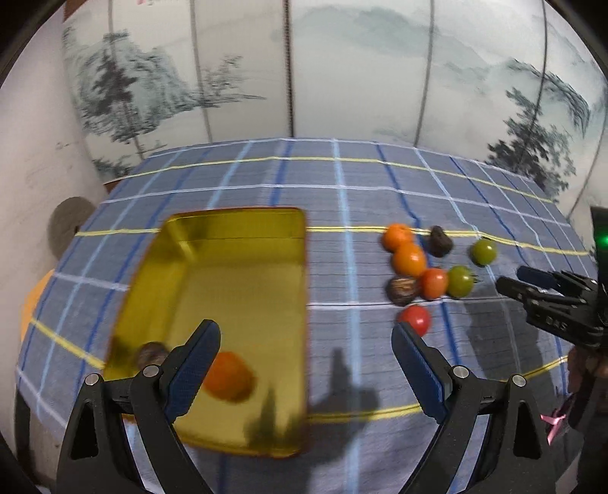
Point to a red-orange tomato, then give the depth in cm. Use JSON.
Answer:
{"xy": [433, 283], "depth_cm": 21.0}

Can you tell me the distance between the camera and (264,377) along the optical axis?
18.2 centimetres

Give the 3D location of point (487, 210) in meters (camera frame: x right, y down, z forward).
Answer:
(0.348, -0.088, 0.337)

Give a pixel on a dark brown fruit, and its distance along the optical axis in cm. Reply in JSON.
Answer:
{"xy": [152, 353], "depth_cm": 16.1}

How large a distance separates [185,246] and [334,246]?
194mm

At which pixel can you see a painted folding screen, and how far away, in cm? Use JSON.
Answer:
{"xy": [342, 76], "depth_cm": 62.3}

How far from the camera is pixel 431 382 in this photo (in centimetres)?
6.5

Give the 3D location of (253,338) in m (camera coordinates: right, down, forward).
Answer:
(-0.048, 0.076, 0.206)

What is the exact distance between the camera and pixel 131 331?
0.572ft

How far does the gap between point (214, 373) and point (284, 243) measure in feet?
0.570

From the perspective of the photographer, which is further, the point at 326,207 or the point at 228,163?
the point at 228,163

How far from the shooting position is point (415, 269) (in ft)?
0.744

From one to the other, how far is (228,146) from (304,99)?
0.395 meters

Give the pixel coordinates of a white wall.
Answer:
(34, 152)

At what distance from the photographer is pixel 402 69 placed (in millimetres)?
564

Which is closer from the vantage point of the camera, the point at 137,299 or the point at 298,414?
the point at 298,414

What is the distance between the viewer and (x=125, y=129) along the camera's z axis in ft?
2.935

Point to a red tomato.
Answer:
(416, 319)

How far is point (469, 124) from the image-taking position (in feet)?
2.053

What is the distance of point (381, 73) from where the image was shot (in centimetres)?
59.2

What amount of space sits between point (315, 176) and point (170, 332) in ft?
1.082

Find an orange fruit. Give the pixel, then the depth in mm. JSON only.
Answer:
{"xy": [228, 376], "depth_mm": 152}

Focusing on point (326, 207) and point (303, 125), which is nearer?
point (326, 207)
